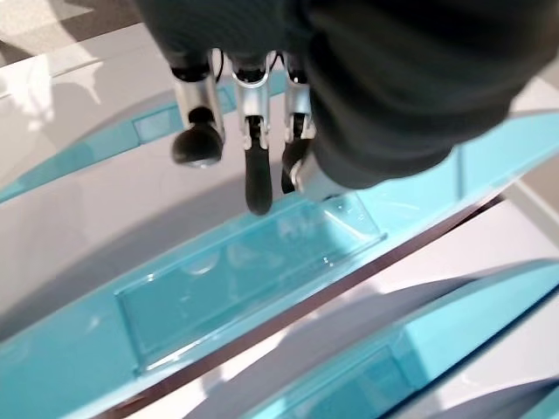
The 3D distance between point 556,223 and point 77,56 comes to 0.376 m.
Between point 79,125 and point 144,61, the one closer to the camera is point 79,125.
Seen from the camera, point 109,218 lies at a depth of 0.155 m.
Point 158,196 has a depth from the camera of 0.161 m.
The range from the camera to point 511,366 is 0.104 m.
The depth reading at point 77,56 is 0.246 m.
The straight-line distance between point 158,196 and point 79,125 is 0.096 m.
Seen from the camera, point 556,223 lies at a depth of 0.140 m.
